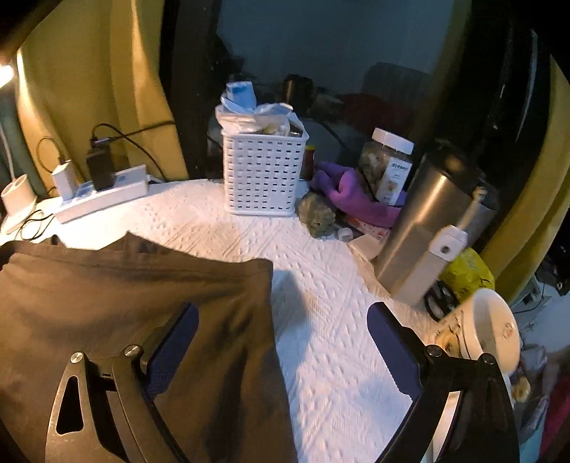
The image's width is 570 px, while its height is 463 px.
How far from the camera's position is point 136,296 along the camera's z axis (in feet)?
0.559

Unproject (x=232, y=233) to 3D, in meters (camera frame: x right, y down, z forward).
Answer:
(-0.062, -0.012, 0.265)

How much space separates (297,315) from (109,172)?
1.102 feet

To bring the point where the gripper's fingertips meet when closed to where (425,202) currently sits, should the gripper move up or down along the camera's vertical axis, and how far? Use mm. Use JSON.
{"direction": "up", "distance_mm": 72}

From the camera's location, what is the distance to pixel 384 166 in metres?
0.271

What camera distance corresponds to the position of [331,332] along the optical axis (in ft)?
0.629

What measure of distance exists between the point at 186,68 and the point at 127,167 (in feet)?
0.672

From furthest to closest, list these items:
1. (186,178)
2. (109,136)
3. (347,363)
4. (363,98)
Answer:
(363,98) > (186,178) > (109,136) > (347,363)

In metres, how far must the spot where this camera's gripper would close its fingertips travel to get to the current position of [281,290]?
0.089

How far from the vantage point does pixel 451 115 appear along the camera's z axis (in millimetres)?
467

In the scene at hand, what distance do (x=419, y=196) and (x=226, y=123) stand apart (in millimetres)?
211

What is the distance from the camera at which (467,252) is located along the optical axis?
0.236m

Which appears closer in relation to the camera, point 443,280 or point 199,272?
point 199,272

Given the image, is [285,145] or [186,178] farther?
[186,178]

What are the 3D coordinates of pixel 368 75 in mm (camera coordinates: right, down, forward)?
(189, -373, 353)

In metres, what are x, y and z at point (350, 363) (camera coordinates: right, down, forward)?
(0.060, 0.108, 0.171)

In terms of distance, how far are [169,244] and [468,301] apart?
32.6 cm

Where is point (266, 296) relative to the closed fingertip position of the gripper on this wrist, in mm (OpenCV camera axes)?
(-16, 11, 66)

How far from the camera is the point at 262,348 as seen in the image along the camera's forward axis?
160 millimetres

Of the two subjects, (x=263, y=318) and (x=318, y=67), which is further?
(x=318, y=67)

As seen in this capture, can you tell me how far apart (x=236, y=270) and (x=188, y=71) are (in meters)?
0.283

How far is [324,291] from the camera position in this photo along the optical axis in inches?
8.79

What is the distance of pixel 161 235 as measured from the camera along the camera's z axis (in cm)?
24.6

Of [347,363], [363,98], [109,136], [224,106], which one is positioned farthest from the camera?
[363,98]

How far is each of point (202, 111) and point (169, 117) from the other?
0.156ft

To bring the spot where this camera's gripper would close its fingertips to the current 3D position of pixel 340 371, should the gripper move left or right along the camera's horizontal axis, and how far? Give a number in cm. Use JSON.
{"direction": "right", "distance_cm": 4.9}

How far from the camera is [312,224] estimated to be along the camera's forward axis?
0.269 metres
